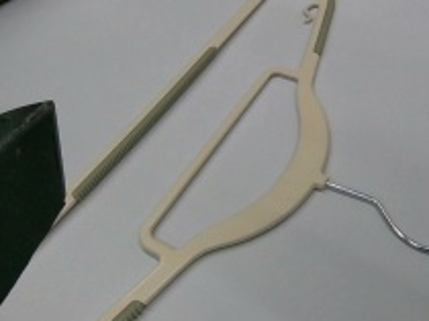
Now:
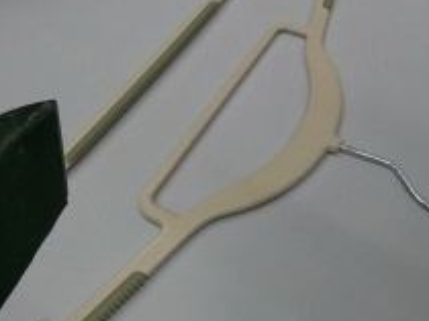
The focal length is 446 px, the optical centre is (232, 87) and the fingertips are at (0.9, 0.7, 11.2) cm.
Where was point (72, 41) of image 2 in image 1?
[80, 85]
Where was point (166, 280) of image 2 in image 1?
[163, 309]
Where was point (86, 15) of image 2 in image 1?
[95, 60]
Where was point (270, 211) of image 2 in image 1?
[261, 244]
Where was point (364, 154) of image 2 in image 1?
[349, 191]
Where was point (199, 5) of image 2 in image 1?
[199, 50]
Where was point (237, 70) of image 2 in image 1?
[233, 112]
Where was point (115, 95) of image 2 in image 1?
[119, 135]
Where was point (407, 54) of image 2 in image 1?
[391, 96]
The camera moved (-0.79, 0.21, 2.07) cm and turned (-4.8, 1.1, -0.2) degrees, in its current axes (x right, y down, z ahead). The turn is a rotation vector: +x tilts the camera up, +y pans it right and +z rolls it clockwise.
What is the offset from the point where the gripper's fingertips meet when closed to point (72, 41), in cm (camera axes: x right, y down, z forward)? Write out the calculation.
Match in image 1: (80, 85)
Lens distortion: small
Corrected for the turn = (80, 85) rotated by (4.8, -1.1, 0.2) degrees = (70, 47)
Disparity in y = 47 - 41 = 6 px, too small to triangulate
Estimated depth ≈ 31.1 cm
Right of the camera = (x - centre x) * depth / focal length = (72 - 232) * 31.1 / 446 = -11.2 cm
Down from the camera = (y - centre y) * depth / focal length = (41 - 87) * 31.1 / 446 = -3.2 cm
From the fingertips = (right, down, depth) - fingertips = (-11.2, -3.2, 31.1) - (0.9, 0.7, 11.2) = (-12.1, -3.9, 19.9) cm
Is that point where the fingertips would close? no
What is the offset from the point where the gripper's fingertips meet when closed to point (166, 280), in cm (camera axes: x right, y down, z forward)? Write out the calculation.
Match in image 1: (163, 309)
Lens distortion: small, but the parallax is too slight for a reliable depth
Estimated depth ≈ 18.9 cm
Right of the camera = (x - centre x) * depth / focal length = (166 - 232) * 18.9 / 446 = -2.8 cm
Down from the camera = (y - centre y) * depth / focal length = (280 - 87) * 18.9 / 446 = 8.2 cm
From the fingertips = (right, down, depth) - fingertips = (-2.8, 8.2, 18.9) - (0.9, 0.7, 11.2) = (-3.7, 7.5, 7.7) cm
Is that point where the fingertips would close? no
